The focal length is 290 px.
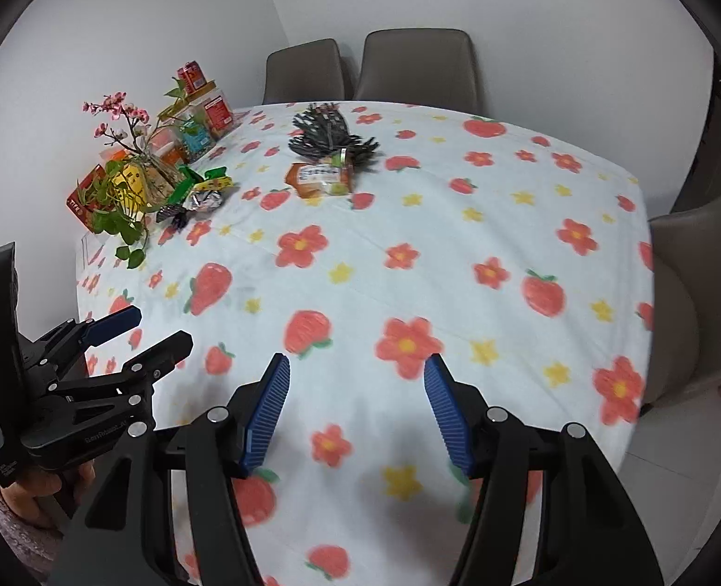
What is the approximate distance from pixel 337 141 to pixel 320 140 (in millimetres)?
35

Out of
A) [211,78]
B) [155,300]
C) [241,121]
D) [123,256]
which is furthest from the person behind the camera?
[211,78]

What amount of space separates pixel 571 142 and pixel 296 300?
3.366 ft

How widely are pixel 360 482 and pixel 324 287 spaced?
0.621 ft

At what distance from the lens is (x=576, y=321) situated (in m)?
0.212

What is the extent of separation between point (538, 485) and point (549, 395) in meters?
0.076

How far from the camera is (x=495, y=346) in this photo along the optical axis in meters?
0.221

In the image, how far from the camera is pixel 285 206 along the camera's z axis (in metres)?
0.386

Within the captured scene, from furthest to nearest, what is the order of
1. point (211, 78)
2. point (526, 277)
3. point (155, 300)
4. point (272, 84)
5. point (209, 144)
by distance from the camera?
point (272, 84)
point (211, 78)
point (209, 144)
point (155, 300)
point (526, 277)

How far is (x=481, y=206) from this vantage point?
30.9 cm

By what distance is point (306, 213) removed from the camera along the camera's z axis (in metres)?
0.366

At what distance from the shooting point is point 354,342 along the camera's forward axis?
254 millimetres

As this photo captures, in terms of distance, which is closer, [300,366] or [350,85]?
[300,366]

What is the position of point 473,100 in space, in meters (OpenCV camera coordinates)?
(0.366, -0.615, 0.713)

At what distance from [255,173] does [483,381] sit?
48.8 cm

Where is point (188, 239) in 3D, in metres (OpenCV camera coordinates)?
(-0.284, -0.087, 0.407)

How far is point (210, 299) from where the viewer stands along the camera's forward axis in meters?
0.321

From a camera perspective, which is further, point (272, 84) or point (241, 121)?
point (272, 84)

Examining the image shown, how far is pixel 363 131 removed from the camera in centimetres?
46.9

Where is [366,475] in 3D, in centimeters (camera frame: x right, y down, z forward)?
(0.5, 14.1, 18.9)

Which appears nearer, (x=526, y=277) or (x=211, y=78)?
(x=526, y=277)

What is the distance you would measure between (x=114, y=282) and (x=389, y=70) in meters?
1.023

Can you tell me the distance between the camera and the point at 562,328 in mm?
212
